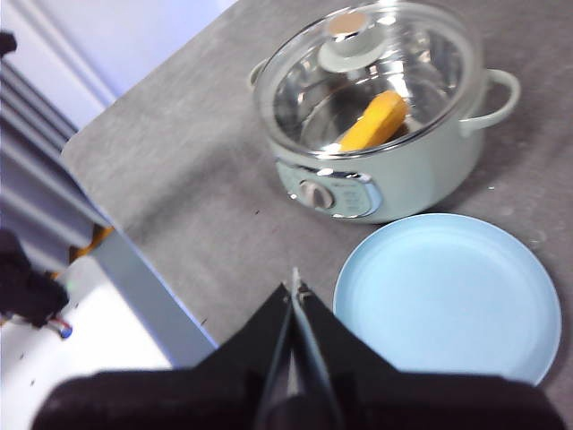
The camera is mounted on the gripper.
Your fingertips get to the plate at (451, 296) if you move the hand 15.8 cm right, 15.0 cm down and 23.1 cm forward.
